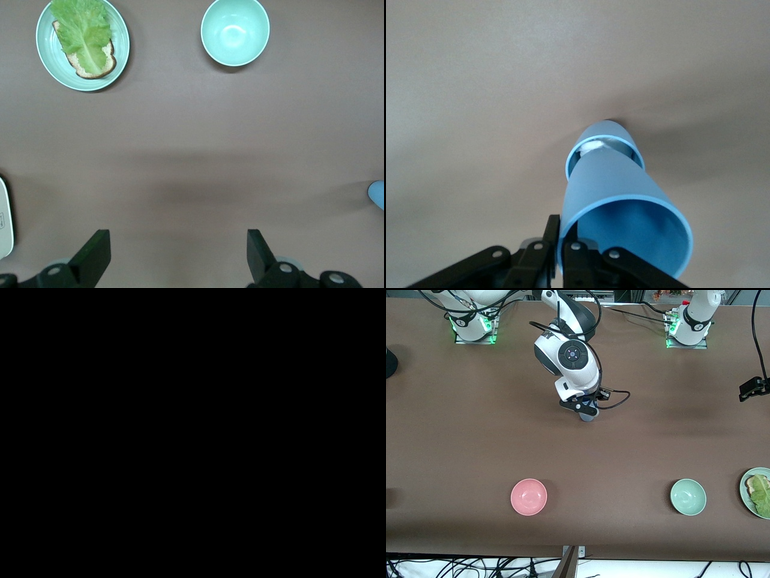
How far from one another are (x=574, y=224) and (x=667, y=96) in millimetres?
224

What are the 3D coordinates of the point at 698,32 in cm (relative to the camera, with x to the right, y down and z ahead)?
(14.0, -13.2, 27.0)

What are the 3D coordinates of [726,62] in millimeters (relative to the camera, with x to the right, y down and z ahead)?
(177, -99, 278)

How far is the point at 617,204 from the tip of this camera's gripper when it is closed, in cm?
7.0

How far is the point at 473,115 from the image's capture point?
0.340m

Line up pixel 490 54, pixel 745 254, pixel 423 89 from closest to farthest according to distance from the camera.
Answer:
pixel 490 54 < pixel 423 89 < pixel 745 254

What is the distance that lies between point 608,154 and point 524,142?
0.178 meters

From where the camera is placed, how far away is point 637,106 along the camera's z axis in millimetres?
308

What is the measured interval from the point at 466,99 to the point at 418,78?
0.074 meters

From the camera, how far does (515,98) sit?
12.72 inches

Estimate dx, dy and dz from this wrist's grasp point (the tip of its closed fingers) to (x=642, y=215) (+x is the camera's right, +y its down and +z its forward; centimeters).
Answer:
(6.2, -0.2, 2.6)

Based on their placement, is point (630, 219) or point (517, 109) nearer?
point (630, 219)

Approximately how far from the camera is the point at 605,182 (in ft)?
0.472

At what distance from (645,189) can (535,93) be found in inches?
9.03

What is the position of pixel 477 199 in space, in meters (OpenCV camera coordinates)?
(-0.173, 0.093, 0.393)

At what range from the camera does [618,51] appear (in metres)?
0.287

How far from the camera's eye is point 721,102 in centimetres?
29.4

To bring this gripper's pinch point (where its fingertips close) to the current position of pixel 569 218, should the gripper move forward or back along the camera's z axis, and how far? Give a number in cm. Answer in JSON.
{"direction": "back", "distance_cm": 3.4}

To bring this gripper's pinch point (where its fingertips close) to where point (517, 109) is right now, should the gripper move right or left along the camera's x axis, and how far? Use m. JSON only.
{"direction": "left", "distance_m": 0.077}

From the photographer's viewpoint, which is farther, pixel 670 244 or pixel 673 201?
pixel 673 201

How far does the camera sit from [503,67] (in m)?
0.310

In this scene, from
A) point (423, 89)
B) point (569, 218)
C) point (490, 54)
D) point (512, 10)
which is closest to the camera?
point (569, 218)

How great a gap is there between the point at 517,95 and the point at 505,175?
129 millimetres

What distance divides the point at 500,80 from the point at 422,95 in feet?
0.415

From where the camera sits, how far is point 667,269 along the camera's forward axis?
0.462 feet

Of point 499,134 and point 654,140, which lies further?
point 499,134

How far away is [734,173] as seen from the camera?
0.324 m
